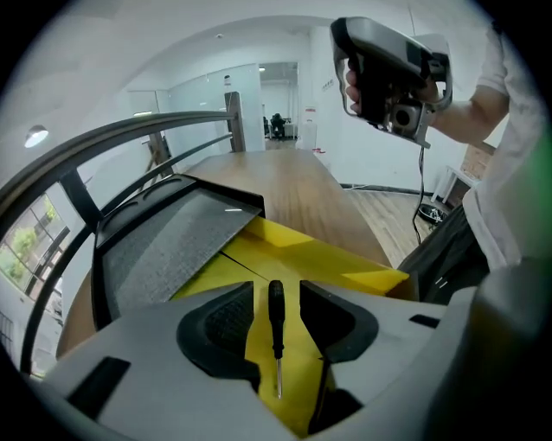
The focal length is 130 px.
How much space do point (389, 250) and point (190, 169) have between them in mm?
1520

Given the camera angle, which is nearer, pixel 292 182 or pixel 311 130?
pixel 292 182

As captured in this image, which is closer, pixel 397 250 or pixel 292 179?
pixel 292 179

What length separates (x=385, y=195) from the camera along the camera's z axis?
5.158 ft

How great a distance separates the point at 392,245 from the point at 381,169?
125.8 centimetres

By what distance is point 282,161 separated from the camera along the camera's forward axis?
0.47m

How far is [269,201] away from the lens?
27.3cm

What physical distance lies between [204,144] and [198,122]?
0.14m

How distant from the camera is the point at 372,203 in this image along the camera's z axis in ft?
4.73

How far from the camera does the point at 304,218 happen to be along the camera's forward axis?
0.746ft

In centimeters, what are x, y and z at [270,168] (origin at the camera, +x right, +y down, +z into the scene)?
(-1.9, -17.5, 41.8)

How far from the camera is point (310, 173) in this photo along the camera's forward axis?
37.0 centimetres

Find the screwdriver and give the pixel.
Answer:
(277, 333)

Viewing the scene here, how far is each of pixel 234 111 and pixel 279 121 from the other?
20.830 feet

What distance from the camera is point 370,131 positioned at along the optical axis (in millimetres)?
1321

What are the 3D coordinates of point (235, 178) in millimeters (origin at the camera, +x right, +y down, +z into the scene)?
(-120, -126, 372)

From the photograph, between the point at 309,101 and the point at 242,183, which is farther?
the point at 309,101

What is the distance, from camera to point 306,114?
2306 mm
